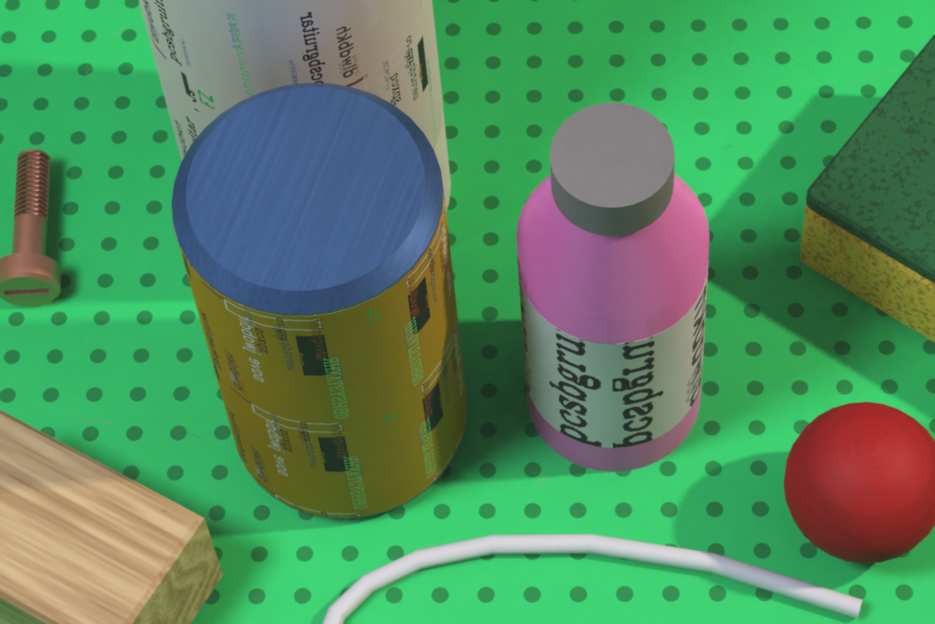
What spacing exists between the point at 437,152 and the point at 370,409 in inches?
4.03

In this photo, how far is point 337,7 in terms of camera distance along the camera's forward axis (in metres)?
0.644

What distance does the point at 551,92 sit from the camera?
0.791 m

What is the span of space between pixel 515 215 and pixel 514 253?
13 millimetres

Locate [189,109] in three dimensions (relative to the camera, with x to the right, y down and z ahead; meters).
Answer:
(-0.073, -0.053, 0.693)

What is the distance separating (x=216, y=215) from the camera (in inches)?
24.86

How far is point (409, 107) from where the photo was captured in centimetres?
70.2

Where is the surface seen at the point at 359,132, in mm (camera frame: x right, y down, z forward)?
(-26, -44, 641)

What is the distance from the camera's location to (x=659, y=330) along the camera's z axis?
664 mm

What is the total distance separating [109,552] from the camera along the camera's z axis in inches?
26.77

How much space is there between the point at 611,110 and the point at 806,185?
14.7cm

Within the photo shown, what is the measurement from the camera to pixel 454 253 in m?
0.765

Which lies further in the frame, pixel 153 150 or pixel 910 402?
pixel 153 150

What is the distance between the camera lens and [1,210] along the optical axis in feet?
2.561

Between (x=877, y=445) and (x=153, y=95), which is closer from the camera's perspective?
(x=877, y=445)

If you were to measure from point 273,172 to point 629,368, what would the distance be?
108mm

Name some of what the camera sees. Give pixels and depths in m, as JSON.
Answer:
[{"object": "ball", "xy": [863, 482], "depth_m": 0.678}, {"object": "can", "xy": [326, 295], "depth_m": 0.620}]

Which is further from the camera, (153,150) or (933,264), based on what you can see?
(153,150)
